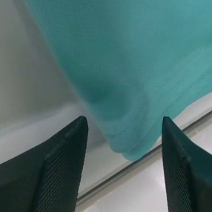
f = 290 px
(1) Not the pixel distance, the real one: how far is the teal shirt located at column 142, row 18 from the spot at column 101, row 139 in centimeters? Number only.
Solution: 8.0
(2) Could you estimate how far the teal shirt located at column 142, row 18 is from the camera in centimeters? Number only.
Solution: 14.5
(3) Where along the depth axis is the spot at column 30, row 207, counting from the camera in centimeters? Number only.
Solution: 7.1
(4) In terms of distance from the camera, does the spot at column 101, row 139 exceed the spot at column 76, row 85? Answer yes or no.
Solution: yes
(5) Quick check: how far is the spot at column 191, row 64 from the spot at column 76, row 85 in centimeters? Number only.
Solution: 7.7
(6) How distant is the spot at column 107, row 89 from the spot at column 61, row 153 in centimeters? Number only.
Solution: 6.4
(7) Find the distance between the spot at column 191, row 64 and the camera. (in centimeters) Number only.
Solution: 17.9
